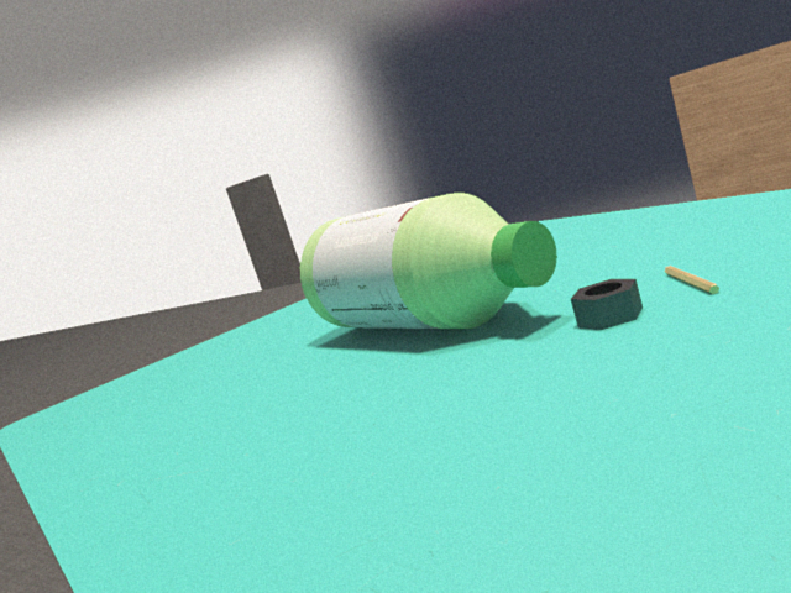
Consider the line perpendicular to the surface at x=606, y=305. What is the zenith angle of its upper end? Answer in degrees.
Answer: 90
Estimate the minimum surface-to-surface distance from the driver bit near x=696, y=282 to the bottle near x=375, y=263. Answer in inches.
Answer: 2.2
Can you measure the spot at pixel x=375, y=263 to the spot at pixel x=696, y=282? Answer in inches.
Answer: 6.0
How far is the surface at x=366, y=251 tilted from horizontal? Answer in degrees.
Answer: 58
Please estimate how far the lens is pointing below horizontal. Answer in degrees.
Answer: 11
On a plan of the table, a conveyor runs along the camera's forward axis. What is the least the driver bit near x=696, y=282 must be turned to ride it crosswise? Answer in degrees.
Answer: 89
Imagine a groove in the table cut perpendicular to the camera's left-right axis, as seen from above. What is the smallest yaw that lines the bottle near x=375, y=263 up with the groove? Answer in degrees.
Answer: 35
